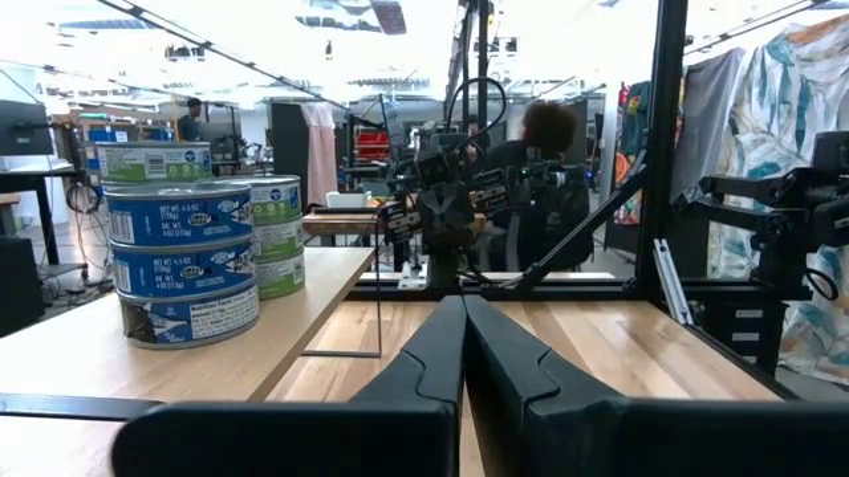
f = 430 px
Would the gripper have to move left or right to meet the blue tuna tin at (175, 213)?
Easy: left.

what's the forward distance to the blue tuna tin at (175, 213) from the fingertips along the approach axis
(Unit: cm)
The blue tuna tin at (175, 213) is 14 cm ahead.

